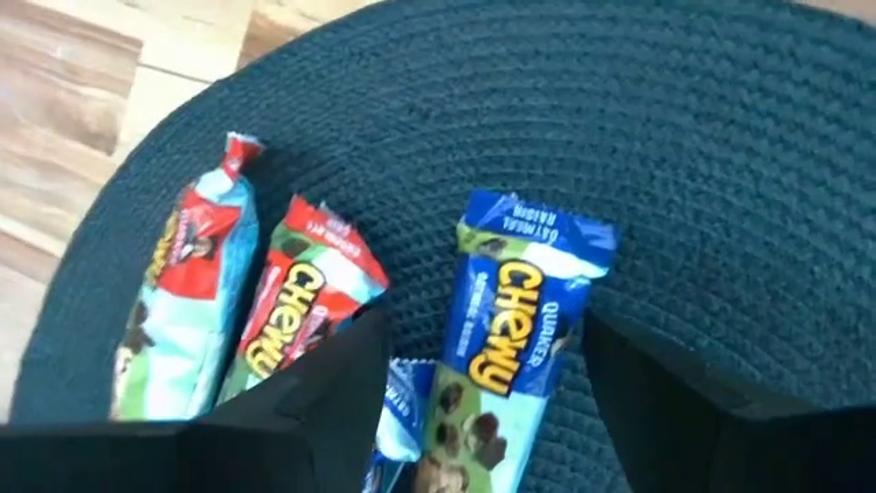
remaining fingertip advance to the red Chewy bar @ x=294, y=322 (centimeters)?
The red Chewy bar @ x=294, y=322 is 1.8 centimeters ahead.
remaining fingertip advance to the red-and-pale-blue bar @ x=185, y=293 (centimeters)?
The red-and-pale-blue bar @ x=185, y=293 is 2.8 centimeters ahead.
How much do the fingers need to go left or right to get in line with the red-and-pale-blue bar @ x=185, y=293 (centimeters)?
Roughly 9.1 centimeters to the left.
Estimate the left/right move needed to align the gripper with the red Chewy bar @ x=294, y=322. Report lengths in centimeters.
5.4 centimeters to the left or so.
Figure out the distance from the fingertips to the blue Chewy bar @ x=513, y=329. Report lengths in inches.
roughly 0.3 inches
